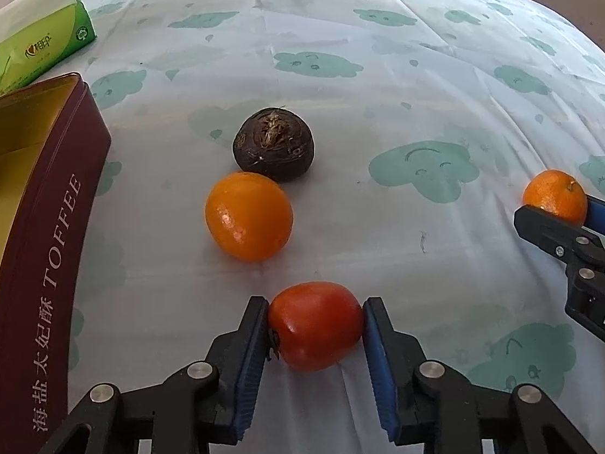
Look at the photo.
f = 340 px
From the image, the width of the small red tomato-like fruit is estimated at 31 mm.
A string stretched from the cloud-printed cloth at pixel [428, 80] to the small red tomato-like fruit at pixel [316, 325] would measure 213 mm.
Looking at the gold-lined toffee tin and the cloud-printed cloth, what sits nearer the lens is the gold-lined toffee tin.
The depth of the small red tomato-like fruit is 104 mm.
